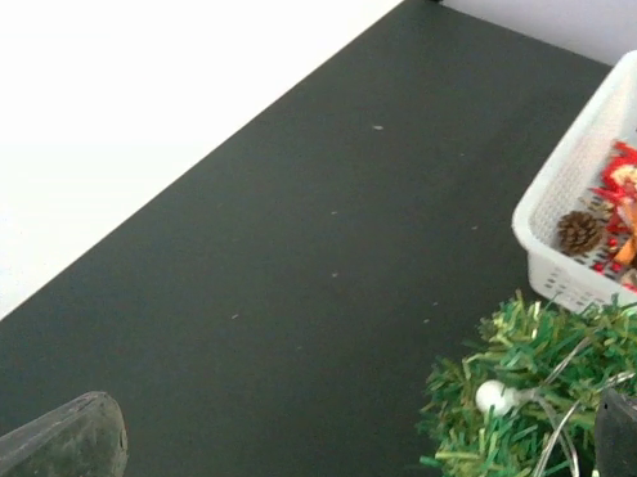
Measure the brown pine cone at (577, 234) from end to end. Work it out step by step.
Physical size ≈ 4.7 cm
Edges: (556, 234), (606, 234)
Size in the image = 606 - 556 = 50 px
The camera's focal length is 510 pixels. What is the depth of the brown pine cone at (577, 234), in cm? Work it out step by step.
Distance from the camera = focal length × physical size / size in the image = 510 × 4.7 / 50 = 47.9 cm
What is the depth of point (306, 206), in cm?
56.8
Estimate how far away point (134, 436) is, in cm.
42.1
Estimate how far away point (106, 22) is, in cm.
43.4
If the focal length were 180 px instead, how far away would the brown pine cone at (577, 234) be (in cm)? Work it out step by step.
Distance from the camera = focal length × physical size / size in the image = 180 × 4.7 / 50 = 16.9 cm
